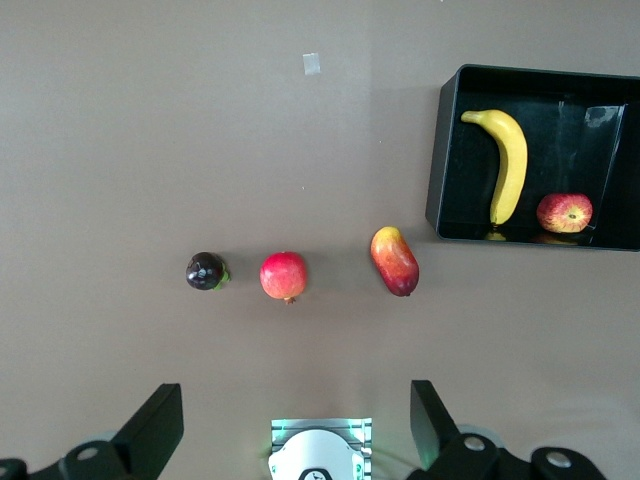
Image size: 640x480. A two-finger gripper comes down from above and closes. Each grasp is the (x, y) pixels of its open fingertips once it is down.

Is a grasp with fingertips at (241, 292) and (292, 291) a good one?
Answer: No

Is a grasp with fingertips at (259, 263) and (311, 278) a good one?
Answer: Yes

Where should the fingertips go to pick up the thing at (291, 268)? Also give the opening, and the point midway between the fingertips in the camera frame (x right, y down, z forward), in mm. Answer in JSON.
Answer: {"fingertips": [[257, 267], [310, 280]], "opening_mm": 90, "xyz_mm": [-64, 49, 642]}

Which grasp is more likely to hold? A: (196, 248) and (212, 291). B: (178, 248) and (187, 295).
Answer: A

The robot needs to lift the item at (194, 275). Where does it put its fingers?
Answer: [[188, 253], [227, 285]]

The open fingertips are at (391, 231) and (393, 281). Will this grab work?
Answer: No

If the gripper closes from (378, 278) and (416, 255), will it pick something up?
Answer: Yes

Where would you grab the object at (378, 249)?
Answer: [[372, 271], [416, 249]]

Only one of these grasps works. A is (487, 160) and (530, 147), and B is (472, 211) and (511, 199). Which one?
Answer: A

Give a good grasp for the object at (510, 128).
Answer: [[486, 162], [530, 168]]

